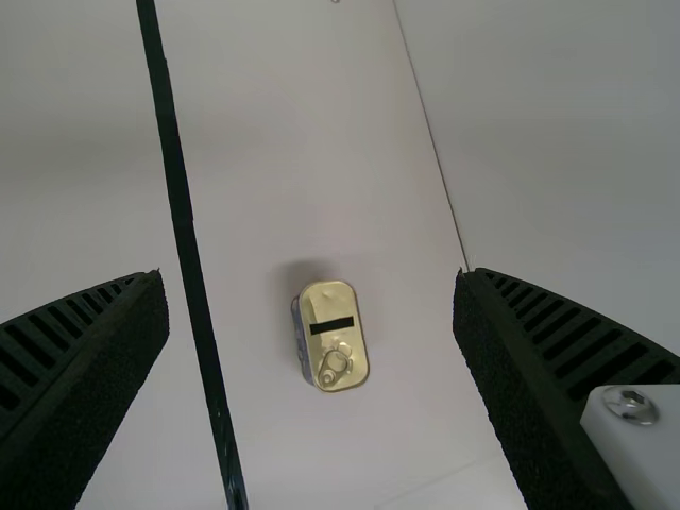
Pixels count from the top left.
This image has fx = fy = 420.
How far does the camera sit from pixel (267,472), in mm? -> Approximately 380 mm.
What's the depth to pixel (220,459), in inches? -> Approximately 14.6 in.
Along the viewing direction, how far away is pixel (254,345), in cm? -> Approximately 40.2 cm.
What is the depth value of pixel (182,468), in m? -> Approximately 0.358 m.
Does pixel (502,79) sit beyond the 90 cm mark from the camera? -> No.
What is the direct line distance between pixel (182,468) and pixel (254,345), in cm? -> Approximately 11.9 cm.
